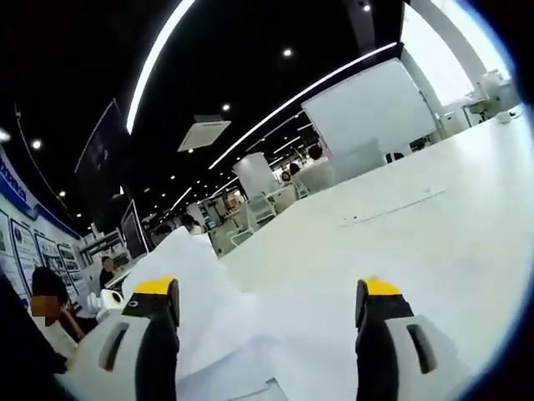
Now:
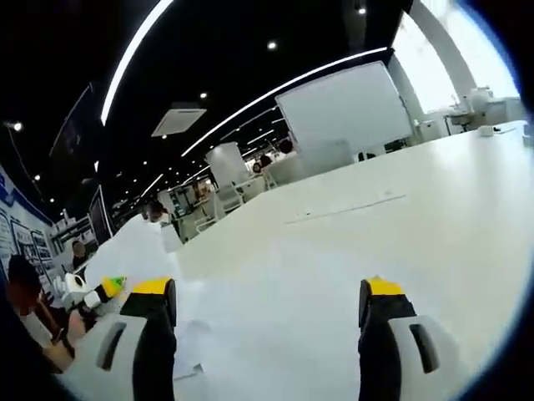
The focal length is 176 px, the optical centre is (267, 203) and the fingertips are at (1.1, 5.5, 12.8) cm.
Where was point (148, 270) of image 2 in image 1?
[199, 283]
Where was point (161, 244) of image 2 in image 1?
[214, 255]
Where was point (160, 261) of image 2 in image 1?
[212, 274]
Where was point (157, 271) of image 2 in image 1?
[209, 284]
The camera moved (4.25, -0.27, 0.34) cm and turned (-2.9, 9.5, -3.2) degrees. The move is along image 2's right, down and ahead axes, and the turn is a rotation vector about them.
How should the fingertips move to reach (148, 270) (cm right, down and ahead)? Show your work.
Match in image 1: (199, 283)
Lens distortion: too large to triangulate
Depth by eye: about 23.3 cm
Right of the camera: about -20.3 cm
Down from the camera: about 11.5 cm
From the fingertips = (right, down, depth) - fingertips = (-20.3, 11.5, 23.3) - (1.1, 5.5, 12.8) = (-21.4, 6.0, 10.5) cm
Would the fingertips close on that exact spot? no
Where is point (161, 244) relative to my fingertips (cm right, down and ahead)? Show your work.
Match in image 1: (214, 255)
Lens distortion: too large to triangulate
Depth by eye: about 27.6 cm
Right of the camera: about -19.6 cm
Down from the camera: about 7.6 cm
From the fingertips = (right, down, depth) - fingertips = (-19.6, 7.6, 27.6) - (1.1, 5.5, 12.8) = (-20.7, 2.1, 14.8) cm
Would the fingertips close on that exact spot? no
